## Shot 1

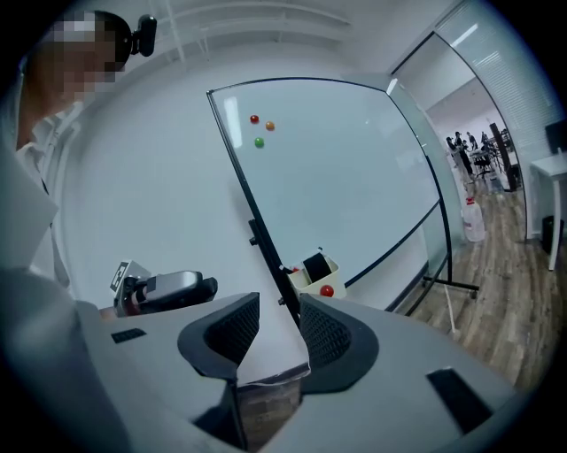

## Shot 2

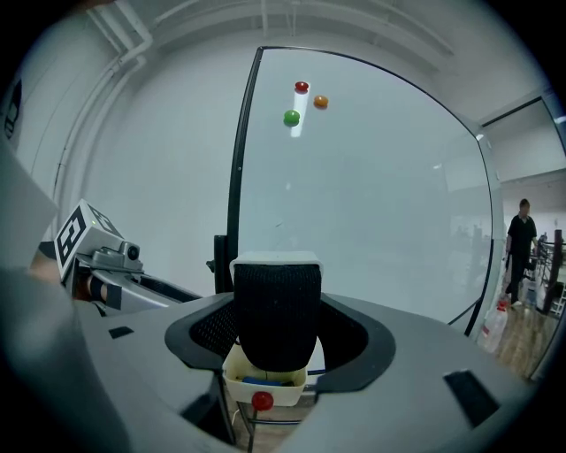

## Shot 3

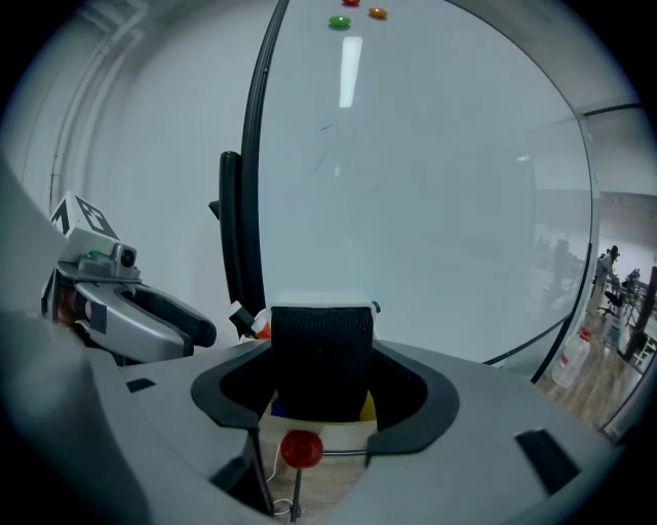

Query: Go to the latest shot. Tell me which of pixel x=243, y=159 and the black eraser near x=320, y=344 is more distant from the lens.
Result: For pixel x=243, y=159 versus the black eraser near x=320, y=344, the deeper object is pixel x=243, y=159.
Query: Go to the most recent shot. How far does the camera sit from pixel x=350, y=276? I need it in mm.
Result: The distance between the camera and pixel x=350, y=276 comes out to 154mm.
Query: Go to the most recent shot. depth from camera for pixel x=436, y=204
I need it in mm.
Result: The distance between the camera and pixel x=436, y=204 comes out to 133mm.
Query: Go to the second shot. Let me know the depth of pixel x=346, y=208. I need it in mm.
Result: Seen from the camera, pixel x=346, y=208 lies at a depth of 212mm.
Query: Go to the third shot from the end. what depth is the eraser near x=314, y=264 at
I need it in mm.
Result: The distance from the camera to the eraser near x=314, y=264 is 309mm.
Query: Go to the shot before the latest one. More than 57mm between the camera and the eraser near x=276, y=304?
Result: Yes
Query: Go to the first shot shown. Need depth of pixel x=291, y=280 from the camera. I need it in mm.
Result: Looking through the camera, pixel x=291, y=280 is about 311mm away.
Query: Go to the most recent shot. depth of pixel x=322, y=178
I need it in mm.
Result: The depth of pixel x=322, y=178 is 133mm.
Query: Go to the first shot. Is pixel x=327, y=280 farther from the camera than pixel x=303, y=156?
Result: No
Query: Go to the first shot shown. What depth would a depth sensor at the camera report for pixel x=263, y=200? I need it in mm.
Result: The z-distance from the camera to pixel x=263, y=200 is 377mm.
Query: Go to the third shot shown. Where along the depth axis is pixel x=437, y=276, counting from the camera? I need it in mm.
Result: Pixel x=437, y=276 is at a depth of 150mm.
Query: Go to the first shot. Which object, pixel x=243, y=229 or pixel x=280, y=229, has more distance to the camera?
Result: Of pixel x=243, y=229 and pixel x=280, y=229, the camera is farther from pixel x=243, y=229.
